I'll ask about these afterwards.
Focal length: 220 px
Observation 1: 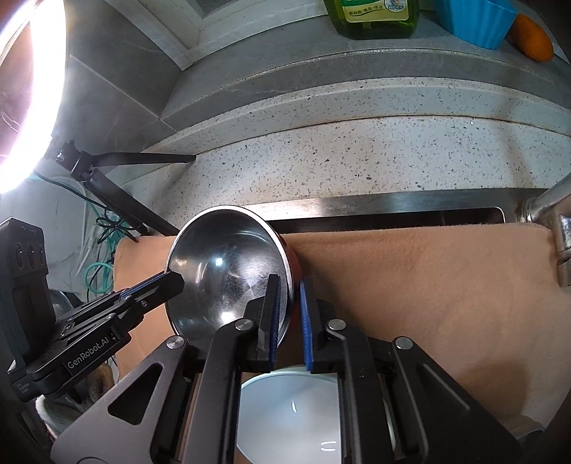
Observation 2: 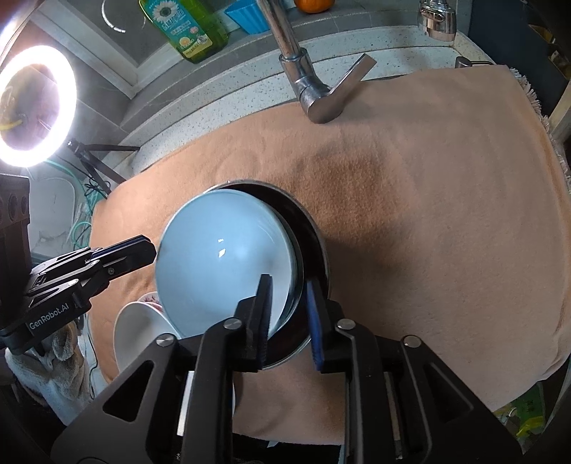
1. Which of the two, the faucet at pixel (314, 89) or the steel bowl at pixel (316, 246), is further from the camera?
the faucet
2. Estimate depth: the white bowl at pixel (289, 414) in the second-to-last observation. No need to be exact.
around 114 mm
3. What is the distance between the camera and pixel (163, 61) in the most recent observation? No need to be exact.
around 337 mm
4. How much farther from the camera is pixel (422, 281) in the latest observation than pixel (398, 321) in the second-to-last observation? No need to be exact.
29 mm
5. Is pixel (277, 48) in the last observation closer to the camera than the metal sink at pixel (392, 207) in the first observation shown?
no
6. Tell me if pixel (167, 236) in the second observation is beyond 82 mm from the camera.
yes
